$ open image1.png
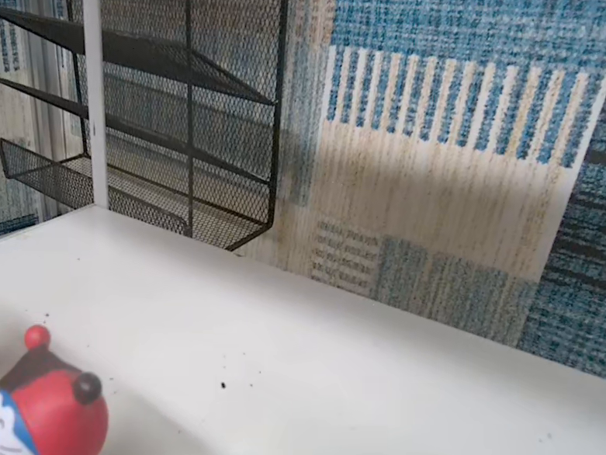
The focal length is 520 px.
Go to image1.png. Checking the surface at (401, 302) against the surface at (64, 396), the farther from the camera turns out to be the surface at (401, 302).
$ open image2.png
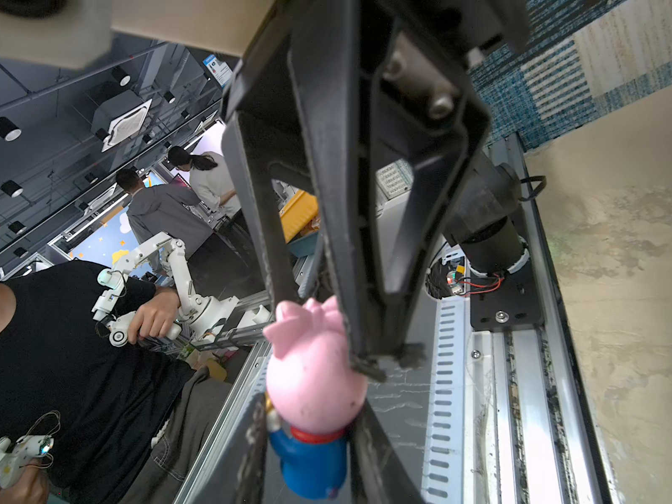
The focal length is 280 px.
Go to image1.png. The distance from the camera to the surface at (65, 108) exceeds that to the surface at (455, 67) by 6.8 inches.
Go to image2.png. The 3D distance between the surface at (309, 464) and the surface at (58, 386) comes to 32.0 inches.
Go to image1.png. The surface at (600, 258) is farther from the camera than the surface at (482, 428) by 9.8 inches.
